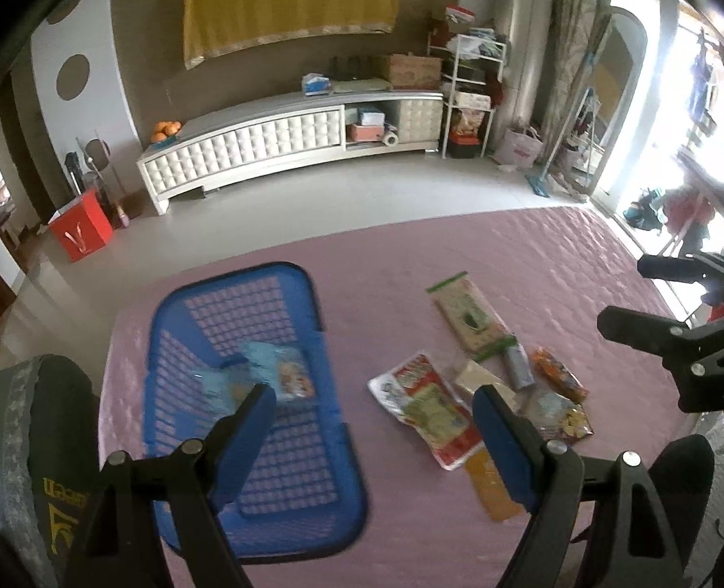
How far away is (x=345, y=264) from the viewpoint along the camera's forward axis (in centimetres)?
44.8

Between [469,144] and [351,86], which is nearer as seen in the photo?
[351,86]

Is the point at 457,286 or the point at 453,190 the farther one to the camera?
the point at 453,190

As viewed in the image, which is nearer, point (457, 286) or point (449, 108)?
point (457, 286)

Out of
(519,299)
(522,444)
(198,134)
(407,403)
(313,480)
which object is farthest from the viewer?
(198,134)

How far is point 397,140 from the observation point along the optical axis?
149.7 centimetres

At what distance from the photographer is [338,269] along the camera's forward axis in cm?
44.2

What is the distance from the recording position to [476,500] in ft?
0.773

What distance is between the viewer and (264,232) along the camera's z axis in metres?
1.225

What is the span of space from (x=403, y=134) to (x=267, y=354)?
1.561 m

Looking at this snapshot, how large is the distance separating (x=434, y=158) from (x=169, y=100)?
1.682 metres

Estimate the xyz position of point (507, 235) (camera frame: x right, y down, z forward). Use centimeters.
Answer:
(27.2, -11.3, 49.2)

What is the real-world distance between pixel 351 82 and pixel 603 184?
5.479 ft

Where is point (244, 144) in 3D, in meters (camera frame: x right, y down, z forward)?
(-0.607, -0.772, 1.272)

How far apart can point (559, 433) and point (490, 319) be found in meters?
0.186

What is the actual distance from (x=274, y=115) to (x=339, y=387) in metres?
1.390

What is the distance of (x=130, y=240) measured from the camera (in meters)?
1.277

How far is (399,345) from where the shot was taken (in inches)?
14.15

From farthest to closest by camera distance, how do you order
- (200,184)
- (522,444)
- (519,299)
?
(200,184) → (519,299) → (522,444)

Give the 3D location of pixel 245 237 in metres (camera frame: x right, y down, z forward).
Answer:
(-0.518, -0.255, 1.210)

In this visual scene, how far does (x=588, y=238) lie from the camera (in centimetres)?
49.6

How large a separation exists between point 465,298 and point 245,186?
146.3 cm

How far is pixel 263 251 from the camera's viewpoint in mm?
472
